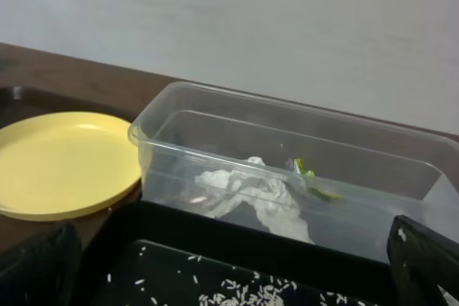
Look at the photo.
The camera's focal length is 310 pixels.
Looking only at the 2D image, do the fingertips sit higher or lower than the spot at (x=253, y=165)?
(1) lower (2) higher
1
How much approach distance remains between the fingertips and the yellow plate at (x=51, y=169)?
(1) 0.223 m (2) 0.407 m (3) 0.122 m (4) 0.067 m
1
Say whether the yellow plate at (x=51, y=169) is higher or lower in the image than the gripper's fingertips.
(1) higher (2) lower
1
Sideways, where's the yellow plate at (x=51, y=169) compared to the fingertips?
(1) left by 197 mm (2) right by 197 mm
1
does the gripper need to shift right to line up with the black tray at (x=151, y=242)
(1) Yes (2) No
2
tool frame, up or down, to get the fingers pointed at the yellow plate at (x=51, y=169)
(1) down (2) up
1
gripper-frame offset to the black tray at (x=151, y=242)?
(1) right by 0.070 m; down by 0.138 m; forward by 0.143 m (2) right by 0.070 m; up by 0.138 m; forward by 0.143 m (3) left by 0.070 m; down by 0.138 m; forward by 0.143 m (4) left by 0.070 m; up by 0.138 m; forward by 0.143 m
3
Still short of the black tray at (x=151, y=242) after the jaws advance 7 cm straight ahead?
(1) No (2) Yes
2
